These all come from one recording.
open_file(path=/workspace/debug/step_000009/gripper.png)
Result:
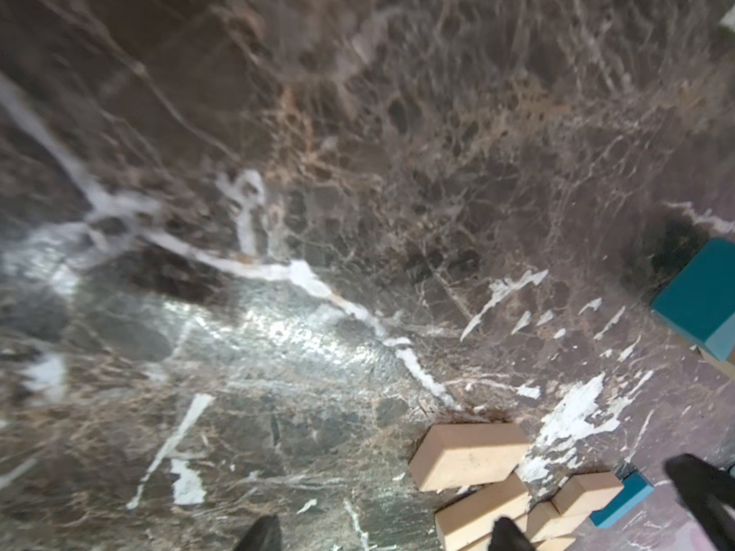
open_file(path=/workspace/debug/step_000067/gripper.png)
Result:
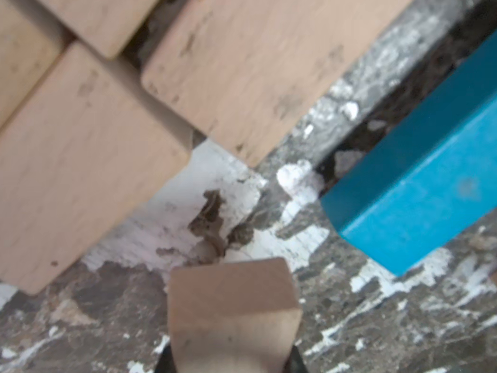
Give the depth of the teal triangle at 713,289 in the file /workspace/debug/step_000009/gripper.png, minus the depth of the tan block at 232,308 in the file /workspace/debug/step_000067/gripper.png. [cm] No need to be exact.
10
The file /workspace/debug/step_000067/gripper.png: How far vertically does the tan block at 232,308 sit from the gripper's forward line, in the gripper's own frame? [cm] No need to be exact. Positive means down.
-3
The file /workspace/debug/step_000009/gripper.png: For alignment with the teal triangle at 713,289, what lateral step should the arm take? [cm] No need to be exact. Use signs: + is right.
15
